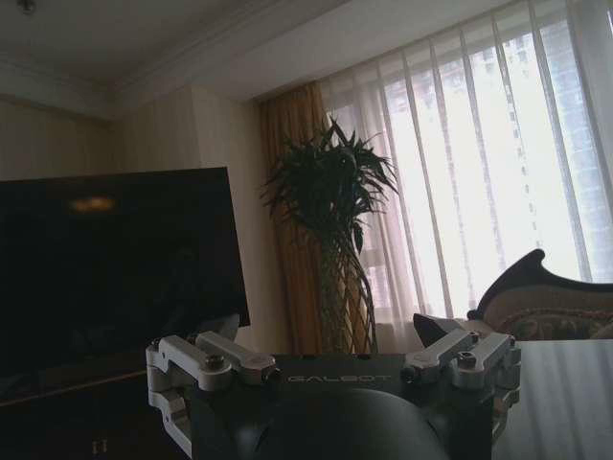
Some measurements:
distance between the spot at pixel [380, 40] and the spot at pixel [375, 219] (m): 1.14
the spot at pixel [375, 219]/the spot at pixel [380, 40] farther from lens: spot at pixel [375, 219]
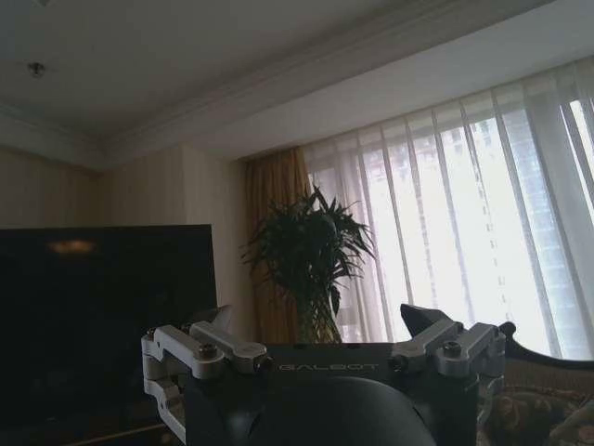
distance between the spot at pixel [455, 110] and the spot at pixel [22, 120] (m): 2.79
the spot at pixel [441, 33]/the spot at pixel [22, 120] farther from lens: spot at pixel [22, 120]
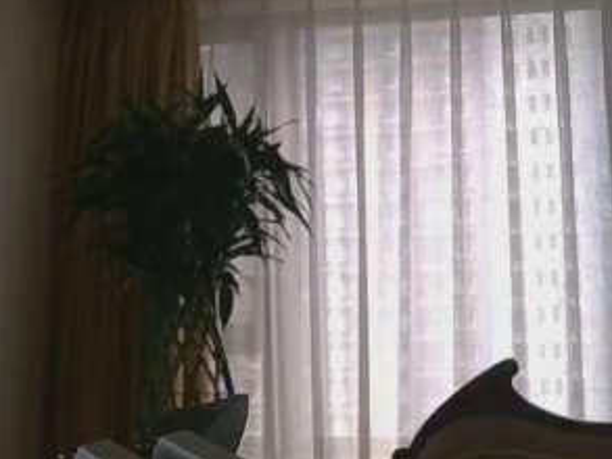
distance between the spot at pixel [516, 3] and the spot at pixel [155, 180] (m): 1.54
the spot at pixel [155, 180]/the spot at pixel [514, 309] farther from lens: spot at pixel [514, 309]
